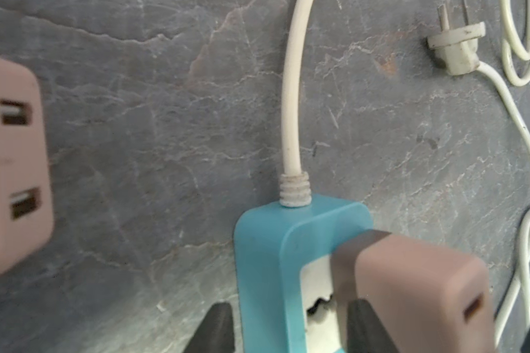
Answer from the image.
how far to the blue power strip @ (265, 251) from the fingertips
Report lengths in inches. Tell me briefly.
The separation between the fingertips and the blue power strip @ (265, 251) measures 1.0 inches.
